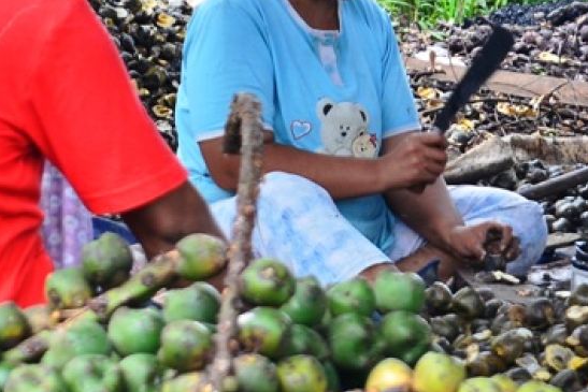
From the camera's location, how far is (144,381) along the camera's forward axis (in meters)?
1.57

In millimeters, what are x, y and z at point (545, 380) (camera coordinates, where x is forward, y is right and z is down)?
(2576, 459, 337)

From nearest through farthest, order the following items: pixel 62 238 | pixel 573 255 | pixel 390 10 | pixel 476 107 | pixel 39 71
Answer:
pixel 39 71 → pixel 62 238 → pixel 573 255 → pixel 476 107 → pixel 390 10

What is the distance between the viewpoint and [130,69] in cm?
641

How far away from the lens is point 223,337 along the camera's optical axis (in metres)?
1.51

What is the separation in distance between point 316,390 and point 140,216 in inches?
24.4

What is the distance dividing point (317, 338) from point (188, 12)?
584 centimetres

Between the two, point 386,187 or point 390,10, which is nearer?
point 386,187

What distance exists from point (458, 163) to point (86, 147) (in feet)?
12.5

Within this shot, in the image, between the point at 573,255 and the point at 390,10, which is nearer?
the point at 573,255

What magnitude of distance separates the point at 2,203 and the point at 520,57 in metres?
6.65

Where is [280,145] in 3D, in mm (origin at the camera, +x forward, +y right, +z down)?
(3833, -39, -139)

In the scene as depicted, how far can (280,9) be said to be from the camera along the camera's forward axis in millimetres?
3904

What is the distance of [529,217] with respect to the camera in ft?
14.4

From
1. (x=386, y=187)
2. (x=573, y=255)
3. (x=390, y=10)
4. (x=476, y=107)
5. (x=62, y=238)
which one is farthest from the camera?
(x=390, y=10)

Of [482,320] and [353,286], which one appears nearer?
[353,286]

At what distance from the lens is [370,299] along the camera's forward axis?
72.9 inches

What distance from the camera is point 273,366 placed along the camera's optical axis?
1.56 m

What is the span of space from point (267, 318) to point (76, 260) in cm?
136

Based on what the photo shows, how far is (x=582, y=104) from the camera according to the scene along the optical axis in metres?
7.20

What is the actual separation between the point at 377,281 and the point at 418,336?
0.17m

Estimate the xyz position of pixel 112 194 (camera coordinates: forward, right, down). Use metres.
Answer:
(2.10, -0.27, 0.00)

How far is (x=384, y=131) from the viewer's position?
416 cm
